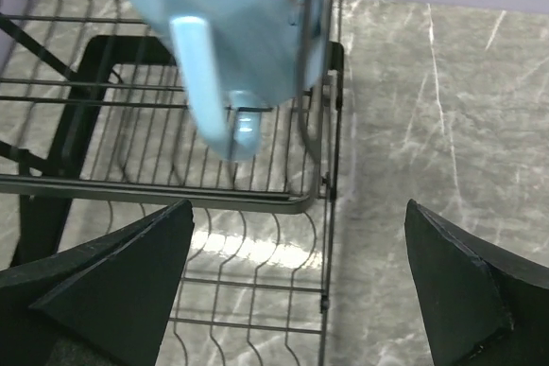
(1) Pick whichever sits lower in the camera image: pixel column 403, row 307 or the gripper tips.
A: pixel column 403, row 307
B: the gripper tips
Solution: A
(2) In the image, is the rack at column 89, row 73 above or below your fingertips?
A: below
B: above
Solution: B
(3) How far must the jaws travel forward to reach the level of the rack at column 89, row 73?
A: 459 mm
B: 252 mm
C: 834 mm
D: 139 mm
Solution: B
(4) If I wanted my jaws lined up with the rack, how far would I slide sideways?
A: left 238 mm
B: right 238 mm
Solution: A
